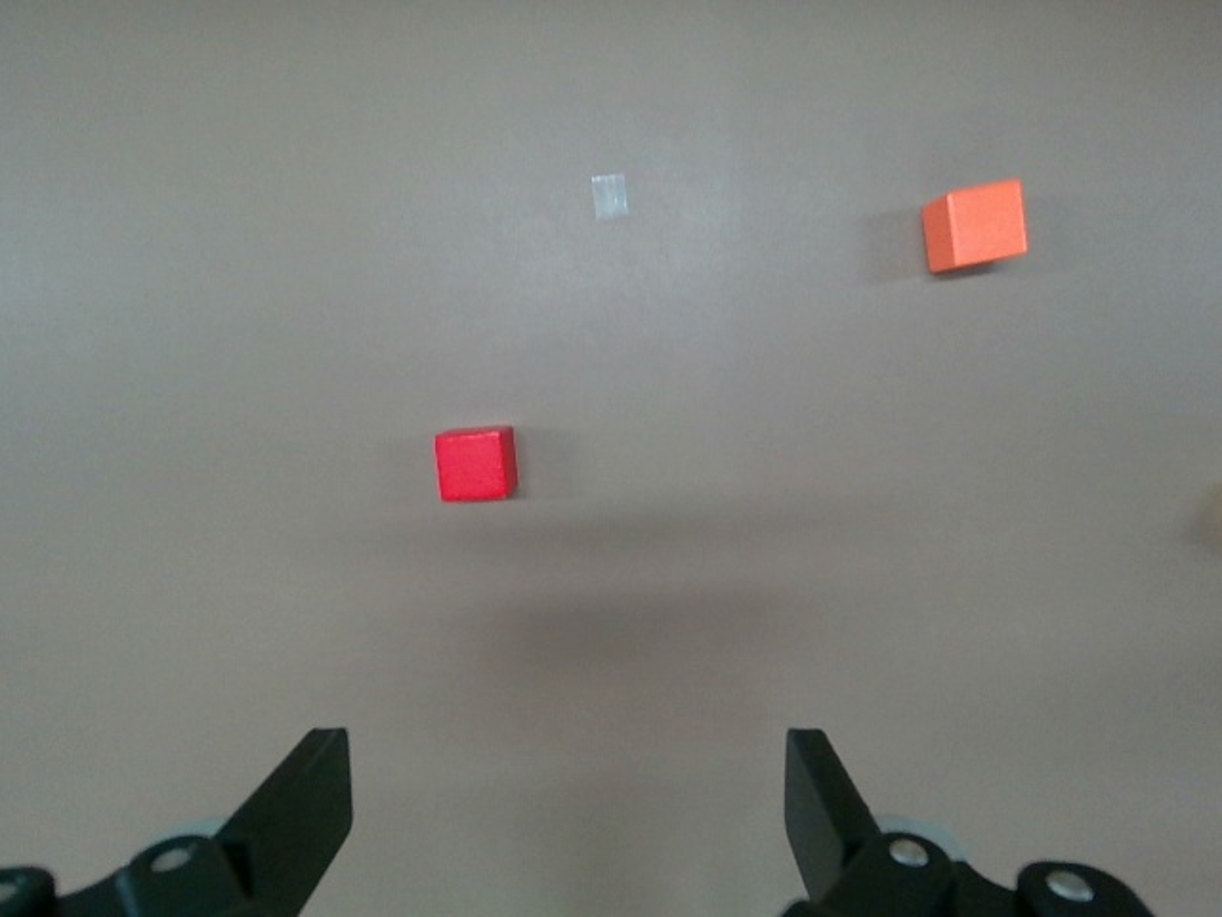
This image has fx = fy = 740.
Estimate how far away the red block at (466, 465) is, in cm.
51.6
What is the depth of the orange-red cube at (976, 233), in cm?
49.7
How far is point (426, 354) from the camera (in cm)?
56.4
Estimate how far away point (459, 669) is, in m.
0.601
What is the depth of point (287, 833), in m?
0.122
